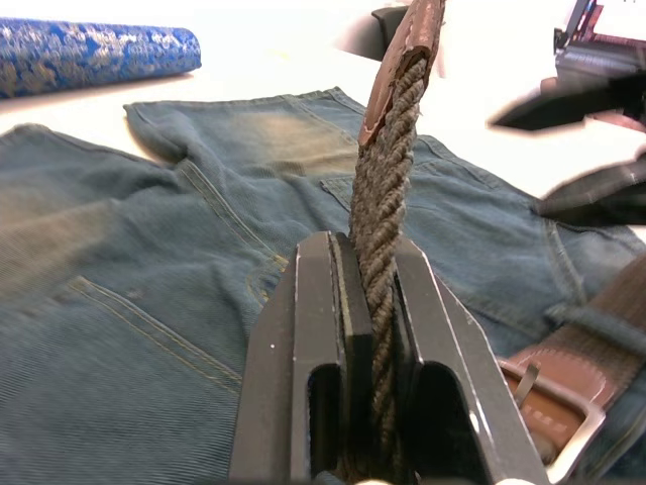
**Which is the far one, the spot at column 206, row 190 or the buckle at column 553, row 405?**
spot at column 206, row 190

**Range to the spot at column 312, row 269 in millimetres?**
70

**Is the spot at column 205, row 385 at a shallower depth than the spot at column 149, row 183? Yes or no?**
Yes.

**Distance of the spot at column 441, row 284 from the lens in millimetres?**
68

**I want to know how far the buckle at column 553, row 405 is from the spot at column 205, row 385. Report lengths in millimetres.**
143

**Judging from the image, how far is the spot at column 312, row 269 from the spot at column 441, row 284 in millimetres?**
22

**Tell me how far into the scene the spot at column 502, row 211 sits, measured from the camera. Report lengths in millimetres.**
336

